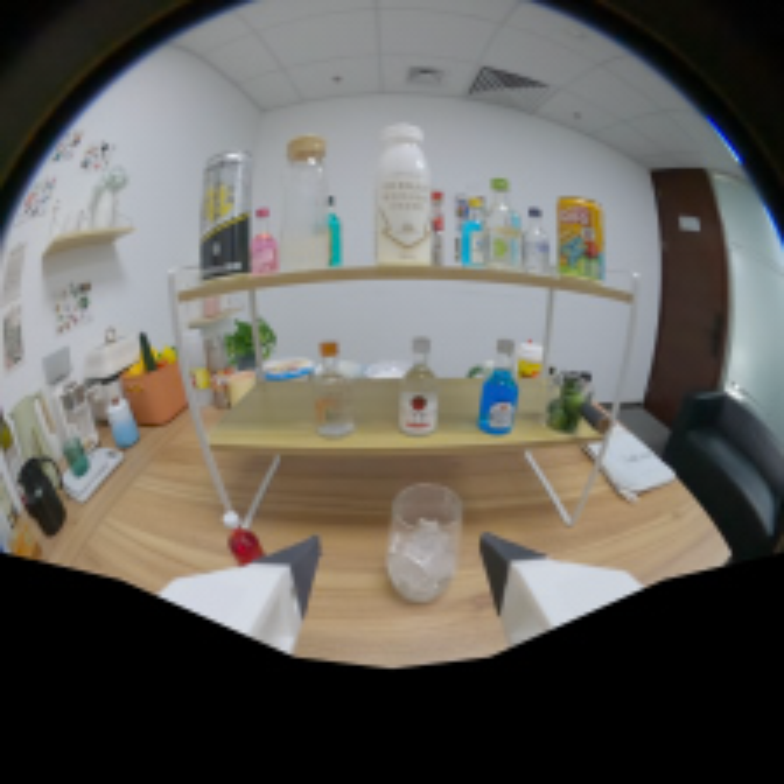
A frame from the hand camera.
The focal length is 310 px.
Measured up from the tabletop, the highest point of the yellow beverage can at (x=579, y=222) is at 41.2 centimetres.
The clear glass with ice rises 13.4 centimetres from the tabletop.
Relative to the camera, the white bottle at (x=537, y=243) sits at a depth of 32.3 centimetres.
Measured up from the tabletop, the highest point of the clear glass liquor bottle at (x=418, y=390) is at 22.8 centimetres.
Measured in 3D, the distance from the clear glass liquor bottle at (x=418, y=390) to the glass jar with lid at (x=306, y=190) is 21.8 centimetres.
